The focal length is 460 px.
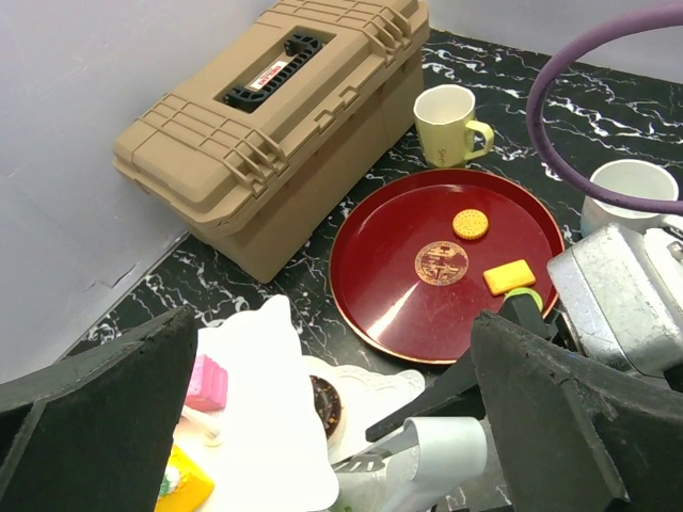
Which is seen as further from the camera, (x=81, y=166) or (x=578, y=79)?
(x=578, y=79)

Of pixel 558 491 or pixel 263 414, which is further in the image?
pixel 263 414

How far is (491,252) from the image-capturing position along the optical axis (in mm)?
613

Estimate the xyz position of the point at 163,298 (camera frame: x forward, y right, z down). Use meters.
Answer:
(0.715, -0.277, 0.066)

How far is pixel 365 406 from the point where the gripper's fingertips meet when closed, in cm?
28.0

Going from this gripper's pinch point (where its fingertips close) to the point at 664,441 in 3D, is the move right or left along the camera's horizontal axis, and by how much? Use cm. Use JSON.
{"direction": "right", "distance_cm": 4.6}

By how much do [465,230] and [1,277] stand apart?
2.091 feet

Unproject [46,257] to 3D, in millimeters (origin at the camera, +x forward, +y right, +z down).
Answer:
(656, -424, 2)

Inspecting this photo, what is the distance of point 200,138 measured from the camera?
1.822 ft

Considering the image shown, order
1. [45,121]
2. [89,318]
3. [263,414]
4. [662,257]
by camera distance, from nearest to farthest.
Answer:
1. [662,257]
2. [263,414]
3. [45,121]
4. [89,318]

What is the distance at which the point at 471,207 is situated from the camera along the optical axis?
2.169 ft

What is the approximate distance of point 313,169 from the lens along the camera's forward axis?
0.629 meters

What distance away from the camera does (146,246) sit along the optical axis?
766 mm

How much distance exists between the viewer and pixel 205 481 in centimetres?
27.6

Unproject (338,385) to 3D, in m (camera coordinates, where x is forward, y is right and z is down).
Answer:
(0.419, -0.002, 0.118)

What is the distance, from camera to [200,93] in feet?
2.005

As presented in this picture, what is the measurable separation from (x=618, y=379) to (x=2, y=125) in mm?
691

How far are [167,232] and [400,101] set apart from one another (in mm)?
440

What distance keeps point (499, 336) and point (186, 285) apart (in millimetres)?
662

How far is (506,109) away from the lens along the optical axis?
75.9 centimetres

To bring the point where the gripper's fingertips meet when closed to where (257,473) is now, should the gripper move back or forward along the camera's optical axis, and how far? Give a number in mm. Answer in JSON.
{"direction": "forward", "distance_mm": 129}

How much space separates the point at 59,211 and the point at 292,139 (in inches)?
14.16

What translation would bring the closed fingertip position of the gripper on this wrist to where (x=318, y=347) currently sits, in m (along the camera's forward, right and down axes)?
(0.454, -0.027, 0.100)

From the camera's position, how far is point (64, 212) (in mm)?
651

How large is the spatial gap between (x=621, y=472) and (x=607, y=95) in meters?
0.804

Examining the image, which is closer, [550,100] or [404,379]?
[404,379]

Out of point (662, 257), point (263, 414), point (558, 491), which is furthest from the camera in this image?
point (263, 414)
